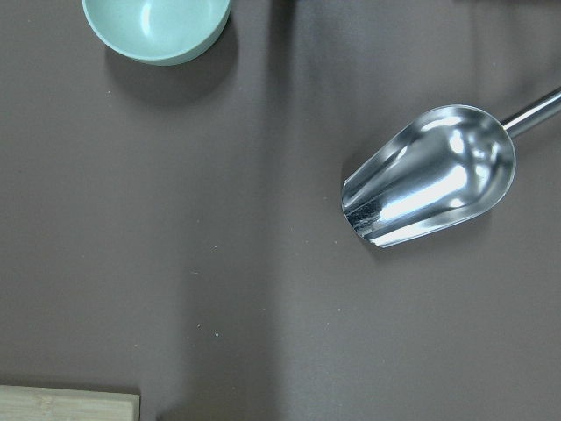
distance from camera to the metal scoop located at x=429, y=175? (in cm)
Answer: It's about 35.8 centimeters away.
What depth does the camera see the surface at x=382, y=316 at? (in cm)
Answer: 37.8 centimeters or so.
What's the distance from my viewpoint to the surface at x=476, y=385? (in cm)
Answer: Approximately 36.9 centimeters.
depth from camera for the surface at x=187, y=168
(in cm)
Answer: It's about 39.9 centimeters away.
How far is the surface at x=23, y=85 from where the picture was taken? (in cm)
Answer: Maybe 41.5 centimeters.
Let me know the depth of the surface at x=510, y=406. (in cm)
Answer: Its depth is about 36.6 centimeters.
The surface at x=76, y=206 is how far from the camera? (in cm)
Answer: Depth: 40.3 centimeters.
